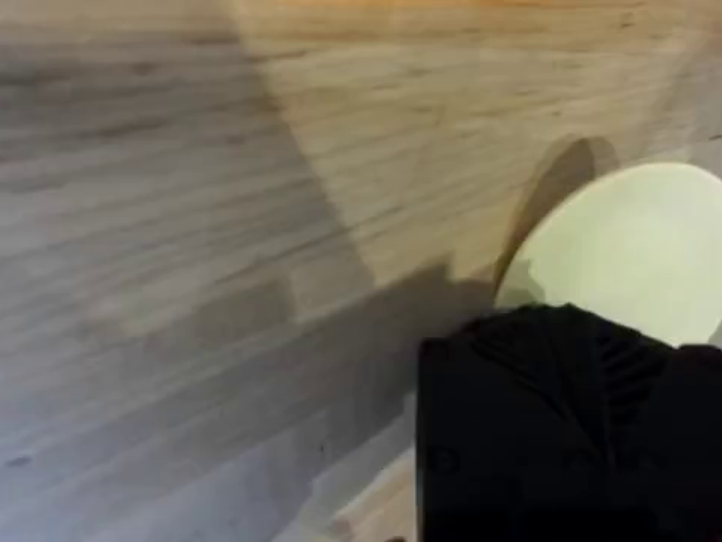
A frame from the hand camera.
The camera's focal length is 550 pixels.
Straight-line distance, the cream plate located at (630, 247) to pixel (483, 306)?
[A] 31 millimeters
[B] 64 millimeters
[B]
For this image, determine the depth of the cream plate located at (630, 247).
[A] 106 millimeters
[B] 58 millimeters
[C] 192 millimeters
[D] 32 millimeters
[C]
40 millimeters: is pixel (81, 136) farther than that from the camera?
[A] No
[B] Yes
[B]
